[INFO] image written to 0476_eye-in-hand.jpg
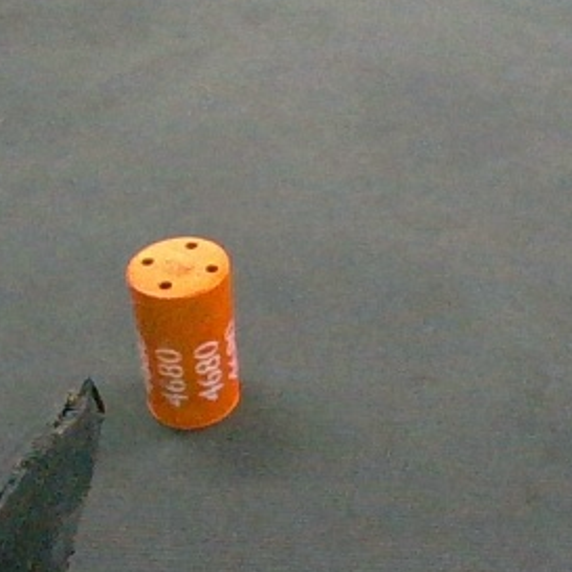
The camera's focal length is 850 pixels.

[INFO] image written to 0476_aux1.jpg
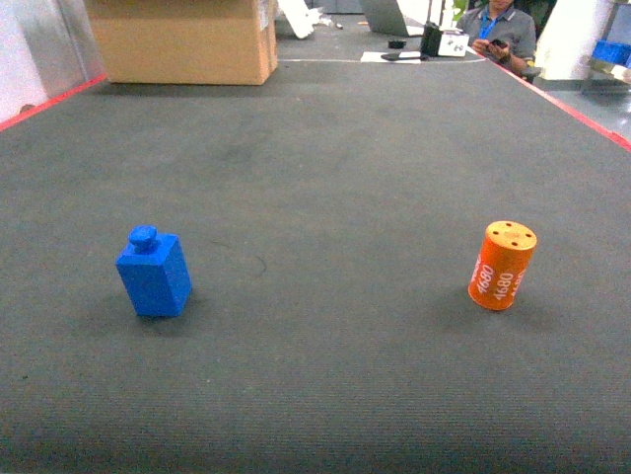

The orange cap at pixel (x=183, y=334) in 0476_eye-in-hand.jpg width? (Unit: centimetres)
The orange cap at pixel (x=183, y=334) in 0476_eye-in-hand.jpg: about 4 centimetres.

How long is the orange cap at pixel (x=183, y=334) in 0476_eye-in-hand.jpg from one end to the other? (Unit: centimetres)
It comes to about 9 centimetres.

